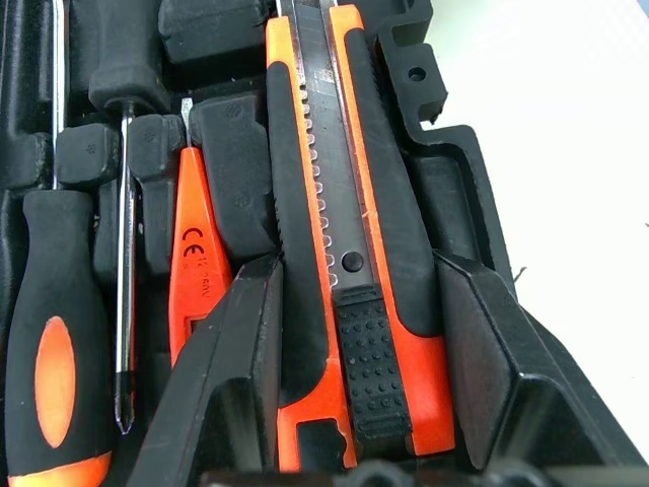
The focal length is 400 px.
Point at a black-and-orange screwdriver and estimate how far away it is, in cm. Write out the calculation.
Location: (55, 355)
Edges: (12, 321), (106, 321)
Apparent size = 106 - 12 = 94 px
Actual size ≈ 2.4 cm
Distance = focal length · actual size / apparent size = 400 · 2.4 / 94 = 10.2 cm
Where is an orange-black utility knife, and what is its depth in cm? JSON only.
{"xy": [345, 202], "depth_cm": 10.2}
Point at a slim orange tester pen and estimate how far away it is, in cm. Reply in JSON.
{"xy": [198, 255], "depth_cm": 10.7}
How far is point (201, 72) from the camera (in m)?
0.14
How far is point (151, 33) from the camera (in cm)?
13.1
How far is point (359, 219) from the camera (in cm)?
10.2
